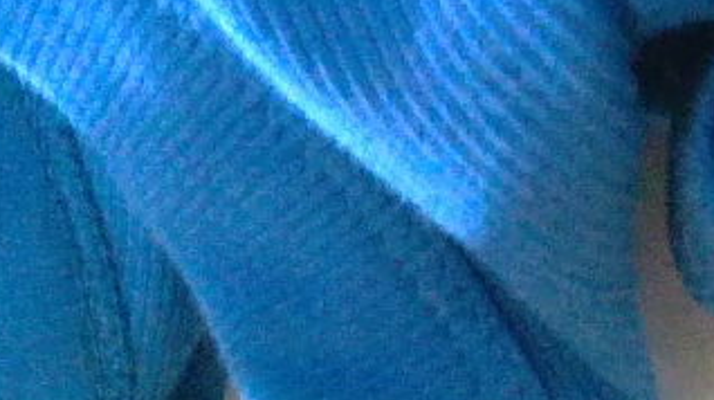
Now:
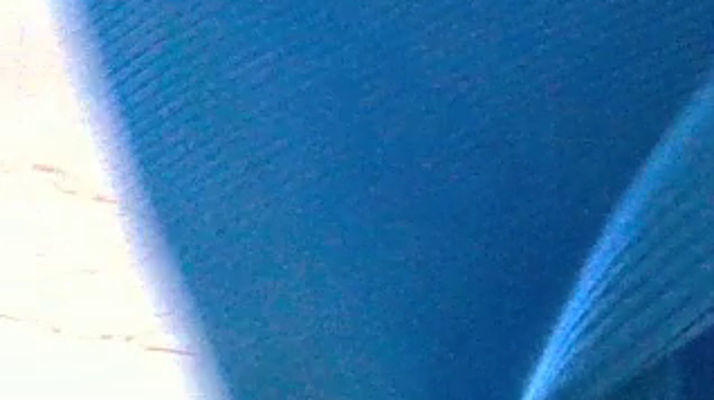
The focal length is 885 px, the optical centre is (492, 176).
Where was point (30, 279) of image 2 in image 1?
out of view
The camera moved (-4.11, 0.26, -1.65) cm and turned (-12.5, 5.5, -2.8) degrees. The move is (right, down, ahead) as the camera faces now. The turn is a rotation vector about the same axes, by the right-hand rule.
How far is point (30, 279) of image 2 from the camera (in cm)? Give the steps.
Same point in image 1: out of view, so can't triangulate
Depth ≈ 20.4 cm
